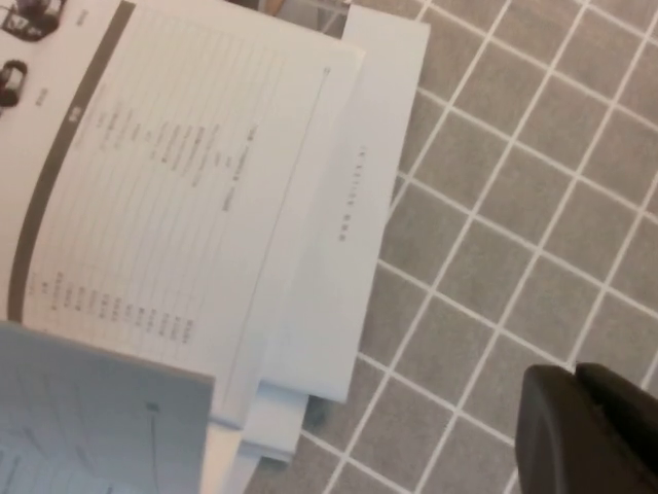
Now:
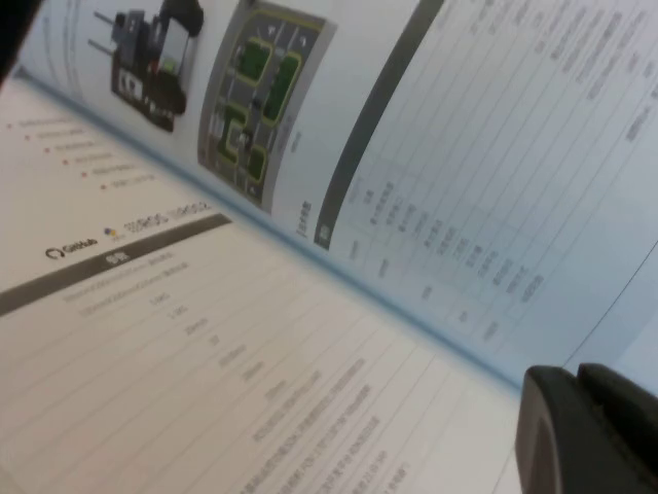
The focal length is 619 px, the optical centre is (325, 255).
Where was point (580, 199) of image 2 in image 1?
[202, 258]
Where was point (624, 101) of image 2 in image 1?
[217, 185]
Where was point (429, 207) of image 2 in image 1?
[95, 285]
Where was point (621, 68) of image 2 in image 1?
[211, 163]
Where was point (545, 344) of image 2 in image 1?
[209, 372]
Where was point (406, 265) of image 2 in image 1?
[90, 337]
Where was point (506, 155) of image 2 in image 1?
[144, 236]
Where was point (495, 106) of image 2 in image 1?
[128, 201]
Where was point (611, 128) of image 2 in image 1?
[212, 205]
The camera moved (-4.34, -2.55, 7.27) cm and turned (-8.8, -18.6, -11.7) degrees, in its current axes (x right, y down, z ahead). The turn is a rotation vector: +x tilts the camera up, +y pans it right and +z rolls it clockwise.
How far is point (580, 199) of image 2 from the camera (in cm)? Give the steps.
Same point in image 1: (202, 258)
Lens distortion: small
Corrected for the turn = (202, 258) rotated by (8.8, 18.6, 11.7) degrees = (416, 158)
Parallax in x = 416 - 580 = -164 px
Pixels from centre = 416 - 325 = 91 px
Depth = (focal length × move right - pixels from centre × move ahead) / parallax = (619 × (-4.34) - 91 × 7.27) / (-164) = (-2686.46 - 661.57) / (-164) = -3348.03 / (-164) = 20.4 cm
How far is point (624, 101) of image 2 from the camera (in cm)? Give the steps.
Same point in image 1: (217, 185)
Lens distortion: small
Corrected for the turn = (217, 185) rotated by (8.8, 18.6, 11.7) degrees = (446, 86)
Parallax in x = 446 - 624 = -178 px
Pixels from centre = 446 - 325 = 121 px
Depth = (focal length × move right - pixels from centre × move ahead) / parallax = (619 × (-4.34) - 121 × 7.27) / (-178) = (-2686.46 - 879.67) / (-178) = -3566.13 / (-178) = 20.0 cm
